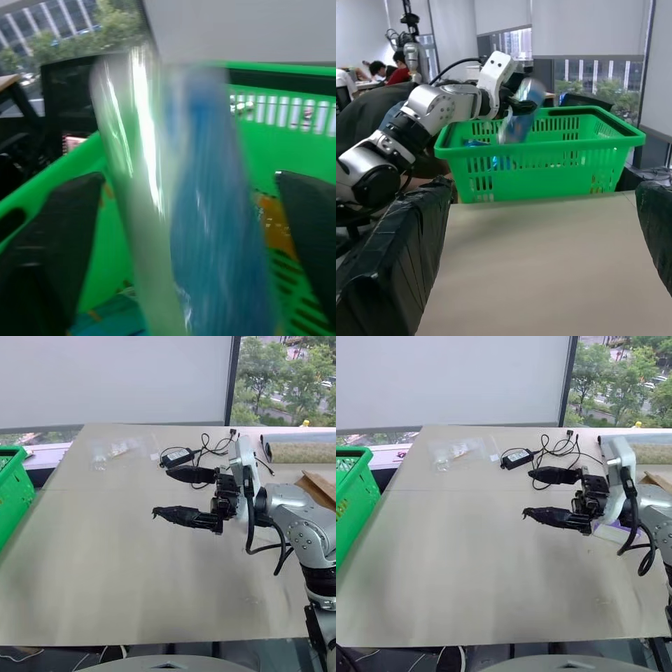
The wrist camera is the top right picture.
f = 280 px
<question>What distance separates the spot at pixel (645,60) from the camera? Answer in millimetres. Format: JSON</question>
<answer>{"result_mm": 997}</answer>
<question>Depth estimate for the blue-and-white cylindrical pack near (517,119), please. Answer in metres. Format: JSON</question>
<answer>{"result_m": 0.555}</answer>
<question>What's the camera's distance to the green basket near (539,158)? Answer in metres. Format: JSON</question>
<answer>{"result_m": 0.512}</answer>
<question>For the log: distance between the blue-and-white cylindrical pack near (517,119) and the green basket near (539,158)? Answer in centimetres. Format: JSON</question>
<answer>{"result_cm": 9.7}</answer>
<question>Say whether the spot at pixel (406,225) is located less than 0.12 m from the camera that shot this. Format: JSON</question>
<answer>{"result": true}</answer>
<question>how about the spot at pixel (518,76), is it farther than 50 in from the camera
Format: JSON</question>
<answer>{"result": false}</answer>
